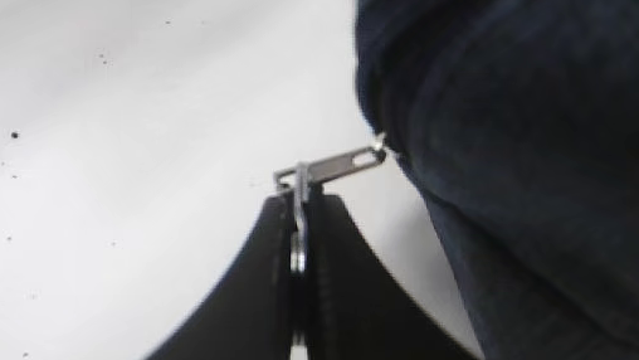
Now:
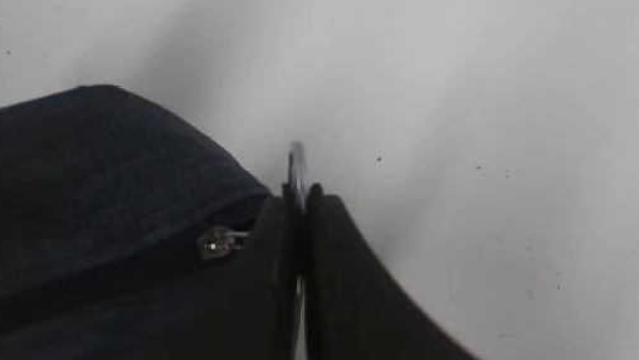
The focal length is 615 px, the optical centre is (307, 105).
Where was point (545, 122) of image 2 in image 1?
out of view
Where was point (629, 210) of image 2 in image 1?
out of view
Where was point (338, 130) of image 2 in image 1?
out of view
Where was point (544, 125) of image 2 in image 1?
out of view
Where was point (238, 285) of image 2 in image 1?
on the gripper
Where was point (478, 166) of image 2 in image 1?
out of view
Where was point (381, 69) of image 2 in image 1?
out of view
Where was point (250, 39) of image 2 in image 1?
out of view
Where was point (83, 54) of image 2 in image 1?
out of view
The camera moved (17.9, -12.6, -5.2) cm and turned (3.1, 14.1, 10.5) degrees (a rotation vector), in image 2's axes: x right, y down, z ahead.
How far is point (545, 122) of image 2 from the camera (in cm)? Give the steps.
In image 1: out of view, so can't triangulate
Depth by eye ≈ 32.4 cm
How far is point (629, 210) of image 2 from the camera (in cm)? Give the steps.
In image 1: out of view, so can't triangulate
Depth by eye ≈ 29.6 cm
